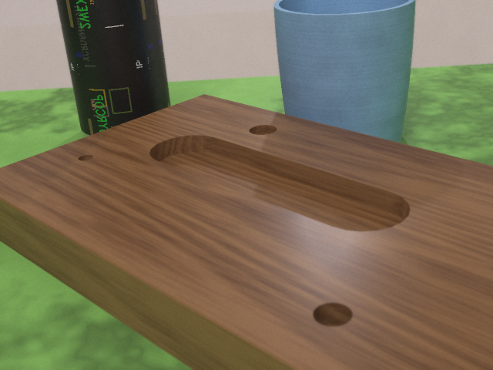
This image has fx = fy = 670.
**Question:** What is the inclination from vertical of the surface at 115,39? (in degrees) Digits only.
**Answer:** 0

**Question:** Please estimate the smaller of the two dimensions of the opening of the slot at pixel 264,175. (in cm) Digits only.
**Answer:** 3.3

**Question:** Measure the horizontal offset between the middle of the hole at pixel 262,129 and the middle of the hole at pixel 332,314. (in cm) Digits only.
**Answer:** 14.3

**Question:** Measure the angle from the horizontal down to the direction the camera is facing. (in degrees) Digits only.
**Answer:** 25

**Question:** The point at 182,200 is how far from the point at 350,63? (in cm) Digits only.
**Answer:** 10.9

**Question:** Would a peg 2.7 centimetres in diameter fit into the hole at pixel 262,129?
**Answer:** nope

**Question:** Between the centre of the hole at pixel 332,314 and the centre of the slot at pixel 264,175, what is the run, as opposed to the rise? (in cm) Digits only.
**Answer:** 9.4

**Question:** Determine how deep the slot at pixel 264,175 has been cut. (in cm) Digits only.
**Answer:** 0.8

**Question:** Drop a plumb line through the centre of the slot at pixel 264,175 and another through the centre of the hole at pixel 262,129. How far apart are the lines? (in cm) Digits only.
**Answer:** 5.0

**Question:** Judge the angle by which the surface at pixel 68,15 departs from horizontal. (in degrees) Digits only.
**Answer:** 90

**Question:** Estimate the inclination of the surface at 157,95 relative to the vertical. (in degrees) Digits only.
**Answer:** 0

